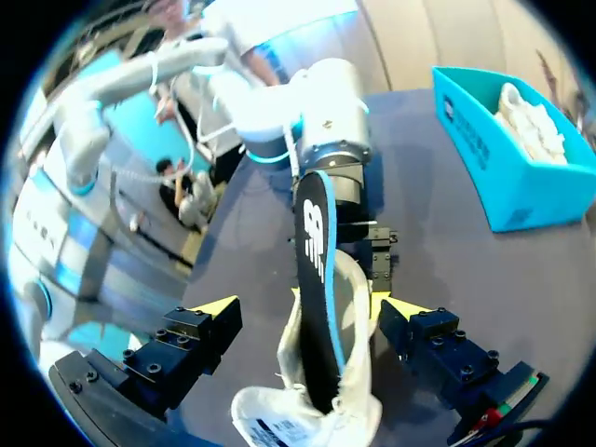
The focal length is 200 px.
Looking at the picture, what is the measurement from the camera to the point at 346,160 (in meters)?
0.220

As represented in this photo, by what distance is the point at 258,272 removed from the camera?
1.138 feet

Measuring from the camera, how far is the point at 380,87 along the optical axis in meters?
1.323

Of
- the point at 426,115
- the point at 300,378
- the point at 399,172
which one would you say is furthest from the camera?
the point at 426,115

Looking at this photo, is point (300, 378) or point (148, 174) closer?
point (300, 378)

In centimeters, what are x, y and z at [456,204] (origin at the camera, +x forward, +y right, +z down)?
(25.2, 23.4, -4.0)

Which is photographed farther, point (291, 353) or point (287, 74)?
point (287, 74)

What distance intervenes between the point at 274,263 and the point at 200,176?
2087mm

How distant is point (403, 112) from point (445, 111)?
0.156 m

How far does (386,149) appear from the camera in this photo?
0.379 m

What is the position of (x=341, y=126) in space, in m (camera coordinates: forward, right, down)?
(0.211, 0.036, -0.123)

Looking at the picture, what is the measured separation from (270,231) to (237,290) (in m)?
0.134

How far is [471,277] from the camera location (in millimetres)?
191

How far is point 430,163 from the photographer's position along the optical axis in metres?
0.313

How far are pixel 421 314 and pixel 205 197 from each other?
2390mm

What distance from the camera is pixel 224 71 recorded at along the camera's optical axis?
34.3cm

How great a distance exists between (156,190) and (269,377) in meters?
2.335

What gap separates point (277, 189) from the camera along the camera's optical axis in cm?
45.5

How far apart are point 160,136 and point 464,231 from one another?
2.738 metres

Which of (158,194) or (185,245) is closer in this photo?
(158,194)

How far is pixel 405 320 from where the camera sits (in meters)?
0.078

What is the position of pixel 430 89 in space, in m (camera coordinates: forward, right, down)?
(0.458, 0.414, -0.484)

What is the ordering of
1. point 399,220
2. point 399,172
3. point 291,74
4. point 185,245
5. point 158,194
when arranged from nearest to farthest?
point 399,220 < point 399,172 < point 291,74 < point 158,194 < point 185,245
